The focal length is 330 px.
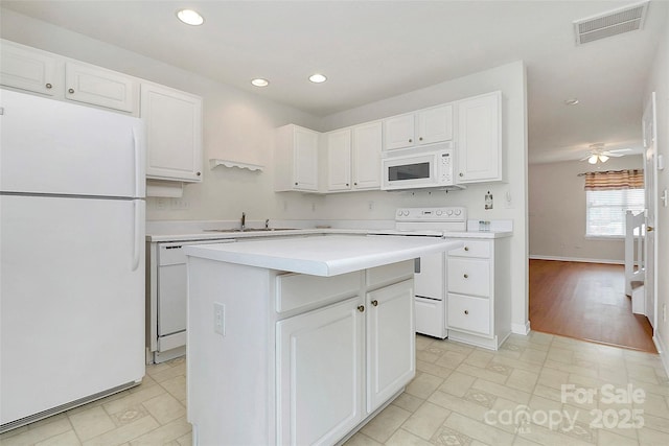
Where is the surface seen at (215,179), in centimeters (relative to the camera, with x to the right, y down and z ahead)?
(-124, -46, 342)

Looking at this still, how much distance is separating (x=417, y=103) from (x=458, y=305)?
2.26 m

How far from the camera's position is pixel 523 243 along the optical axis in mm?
2992

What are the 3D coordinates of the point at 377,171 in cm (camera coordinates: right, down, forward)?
(50, -59, 374)

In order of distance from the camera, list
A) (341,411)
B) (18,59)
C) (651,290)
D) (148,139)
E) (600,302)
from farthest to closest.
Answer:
1. (600,302)
2. (651,290)
3. (148,139)
4. (18,59)
5. (341,411)

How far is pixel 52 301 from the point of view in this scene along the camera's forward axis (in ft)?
5.69

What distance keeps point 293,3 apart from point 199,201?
1.97 meters

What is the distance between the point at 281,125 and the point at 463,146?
87.4 inches

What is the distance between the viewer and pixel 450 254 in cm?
287

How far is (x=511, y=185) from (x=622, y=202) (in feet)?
21.4

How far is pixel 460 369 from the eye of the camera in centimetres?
232

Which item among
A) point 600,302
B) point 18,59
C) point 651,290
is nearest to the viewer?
point 18,59

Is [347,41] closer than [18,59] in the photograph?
No

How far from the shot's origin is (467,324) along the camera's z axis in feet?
9.07

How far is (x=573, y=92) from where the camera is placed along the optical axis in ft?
12.4

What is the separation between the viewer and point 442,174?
317 centimetres

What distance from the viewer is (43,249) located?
1.71 meters

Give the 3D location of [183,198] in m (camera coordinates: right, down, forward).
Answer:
(-1.44, -0.23, 3.12)

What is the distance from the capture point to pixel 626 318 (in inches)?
137

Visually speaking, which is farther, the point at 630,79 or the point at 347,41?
the point at 630,79

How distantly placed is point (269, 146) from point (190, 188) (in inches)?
45.6

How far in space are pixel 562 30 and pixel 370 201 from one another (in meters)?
2.42

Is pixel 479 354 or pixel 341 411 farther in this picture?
pixel 479 354
